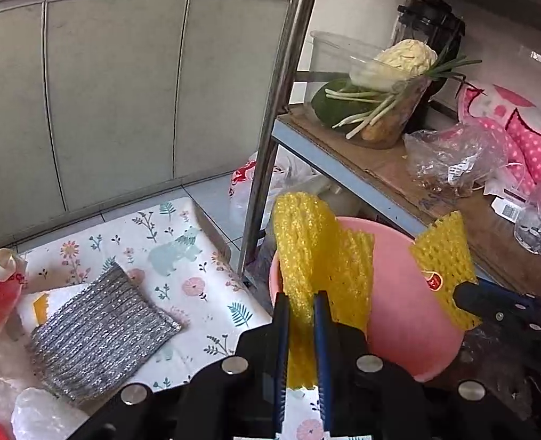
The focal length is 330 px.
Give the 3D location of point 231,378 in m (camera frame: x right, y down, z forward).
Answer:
(-0.010, 0.039, 0.074)

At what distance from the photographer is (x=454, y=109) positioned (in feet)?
2.146

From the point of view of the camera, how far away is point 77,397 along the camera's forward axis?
0.185m

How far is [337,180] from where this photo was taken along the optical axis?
1.713ft

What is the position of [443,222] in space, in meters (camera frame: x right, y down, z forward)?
(0.111, 0.002, 0.191)

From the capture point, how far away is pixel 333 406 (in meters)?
0.068

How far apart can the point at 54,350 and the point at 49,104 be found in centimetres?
73.2

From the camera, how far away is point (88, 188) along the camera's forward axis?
0.910 metres

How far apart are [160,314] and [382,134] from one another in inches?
17.16

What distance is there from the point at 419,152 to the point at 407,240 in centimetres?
13.8

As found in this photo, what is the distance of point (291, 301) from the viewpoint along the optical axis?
0.124m

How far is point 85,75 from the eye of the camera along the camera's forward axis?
0.696m

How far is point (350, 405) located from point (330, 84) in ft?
1.675

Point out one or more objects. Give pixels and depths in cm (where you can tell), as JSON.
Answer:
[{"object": "floral table", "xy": [176, 241], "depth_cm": 34.0}, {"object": "yellow foam fruit net", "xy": [321, 268]}, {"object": "metal shelf post", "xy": [288, 70], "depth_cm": 53.5}]

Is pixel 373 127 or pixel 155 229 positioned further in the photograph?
pixel 373 127

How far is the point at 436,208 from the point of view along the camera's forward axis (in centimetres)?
41.8

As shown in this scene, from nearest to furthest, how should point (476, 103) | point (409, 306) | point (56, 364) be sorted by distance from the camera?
1. point (56, 364)
2. point (409, 306)
3. point (476, 103)

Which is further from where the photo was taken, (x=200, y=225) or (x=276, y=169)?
(x=276, y=169)
